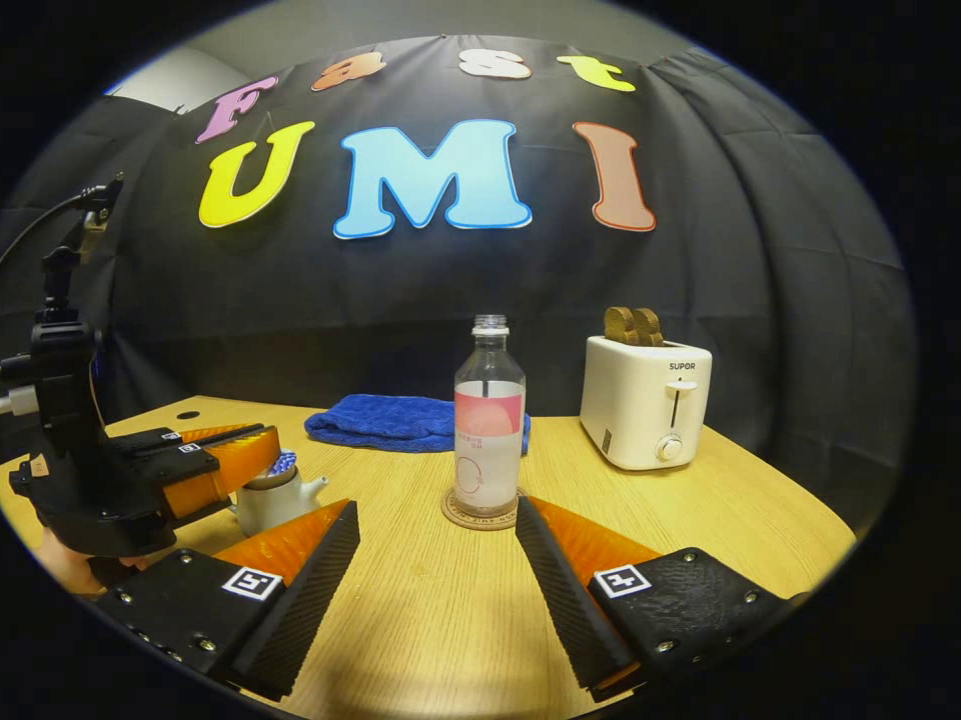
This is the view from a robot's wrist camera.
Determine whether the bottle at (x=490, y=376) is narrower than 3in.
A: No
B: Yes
B
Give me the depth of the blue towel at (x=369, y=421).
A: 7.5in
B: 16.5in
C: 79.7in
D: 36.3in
B
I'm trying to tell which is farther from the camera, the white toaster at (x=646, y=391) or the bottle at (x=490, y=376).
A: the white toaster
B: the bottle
A
